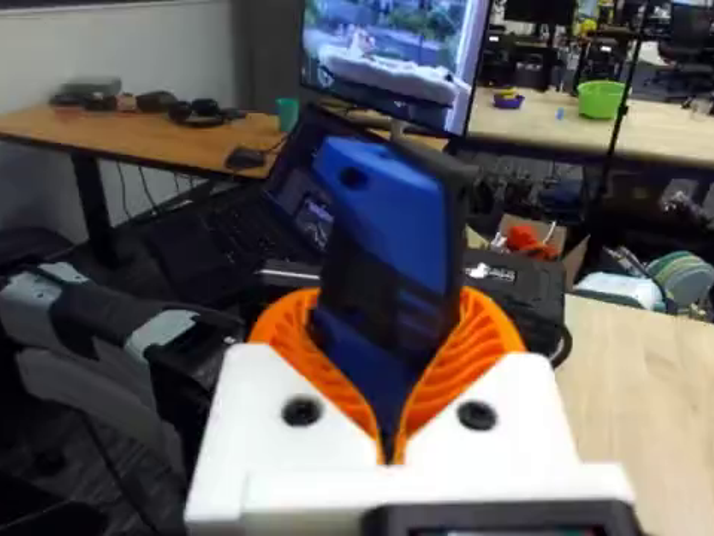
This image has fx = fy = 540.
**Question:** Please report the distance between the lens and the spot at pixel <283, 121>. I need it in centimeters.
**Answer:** 181.9 centimeters.

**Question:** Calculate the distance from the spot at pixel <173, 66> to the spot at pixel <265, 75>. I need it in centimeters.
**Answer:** 56.1 centimeters.

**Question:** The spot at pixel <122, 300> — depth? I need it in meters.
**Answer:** 0.432 meters.

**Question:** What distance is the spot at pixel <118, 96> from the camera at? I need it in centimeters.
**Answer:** 214.5 centimeters.

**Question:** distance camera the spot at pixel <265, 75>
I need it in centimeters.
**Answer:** 314.1 centimeters.

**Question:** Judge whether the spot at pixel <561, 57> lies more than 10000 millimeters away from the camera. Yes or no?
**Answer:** No.

